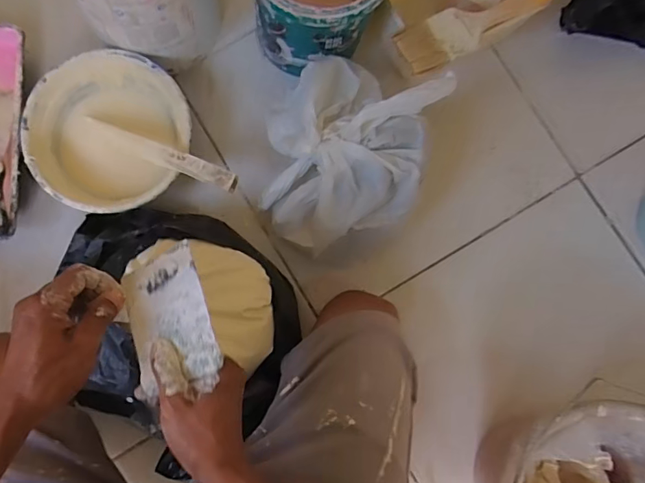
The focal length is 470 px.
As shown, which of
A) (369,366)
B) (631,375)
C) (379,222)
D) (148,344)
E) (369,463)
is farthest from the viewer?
(631,375)

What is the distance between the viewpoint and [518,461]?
46.3 cm

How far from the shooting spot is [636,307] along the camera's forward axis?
679 millimetres

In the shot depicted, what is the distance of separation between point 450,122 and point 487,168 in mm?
81

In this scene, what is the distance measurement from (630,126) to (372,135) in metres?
0.42

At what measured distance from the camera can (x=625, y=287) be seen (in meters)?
0.68

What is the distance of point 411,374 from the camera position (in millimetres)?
520

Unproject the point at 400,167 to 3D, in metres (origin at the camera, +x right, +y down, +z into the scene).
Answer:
(0.082, -0.080, 0.530)

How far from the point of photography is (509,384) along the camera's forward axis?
675 mm

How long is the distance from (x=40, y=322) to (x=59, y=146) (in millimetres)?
363

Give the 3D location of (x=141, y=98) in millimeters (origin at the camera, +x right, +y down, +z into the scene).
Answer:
(-238, -188, 597)

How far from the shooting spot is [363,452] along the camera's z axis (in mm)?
425

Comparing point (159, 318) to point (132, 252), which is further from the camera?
point (132, 252)

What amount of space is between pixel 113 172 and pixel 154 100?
0.11 m

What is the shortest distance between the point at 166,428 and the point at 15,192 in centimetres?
40.5

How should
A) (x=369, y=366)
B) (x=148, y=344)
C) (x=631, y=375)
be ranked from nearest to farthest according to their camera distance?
1. (x=148, y=344)
2. (x=369, y=366)
3. (x=631, y=375)

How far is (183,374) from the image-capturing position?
34.4 centimetres

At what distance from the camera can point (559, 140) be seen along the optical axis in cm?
71.1

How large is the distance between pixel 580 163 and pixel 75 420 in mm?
724

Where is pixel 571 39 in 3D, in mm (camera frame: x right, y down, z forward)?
(344, -282, 717)

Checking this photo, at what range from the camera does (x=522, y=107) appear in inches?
26.55

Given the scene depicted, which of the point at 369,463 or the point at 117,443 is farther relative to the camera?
the point at 117,443

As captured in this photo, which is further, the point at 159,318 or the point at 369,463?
the point at 369,463
